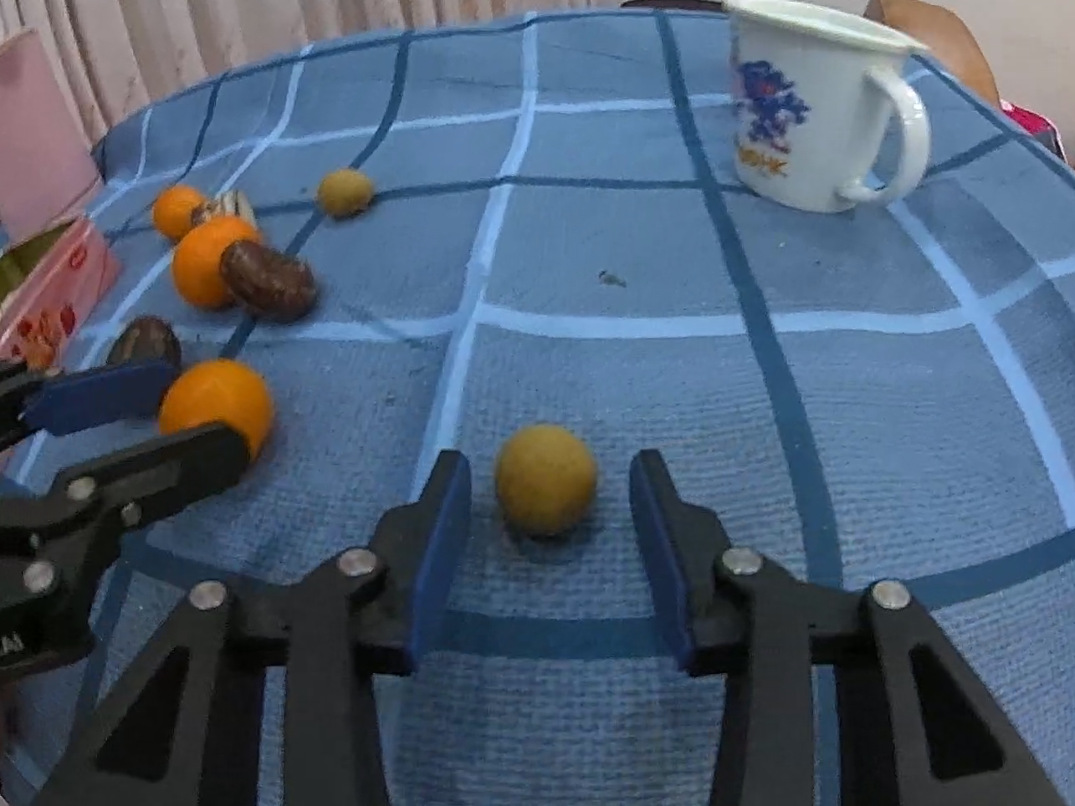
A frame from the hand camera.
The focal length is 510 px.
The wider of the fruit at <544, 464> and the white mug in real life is the white mug.
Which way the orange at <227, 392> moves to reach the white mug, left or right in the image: right.
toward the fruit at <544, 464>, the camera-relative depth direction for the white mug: closer
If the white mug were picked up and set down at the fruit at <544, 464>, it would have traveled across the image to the left.
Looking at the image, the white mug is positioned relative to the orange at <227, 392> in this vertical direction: up.
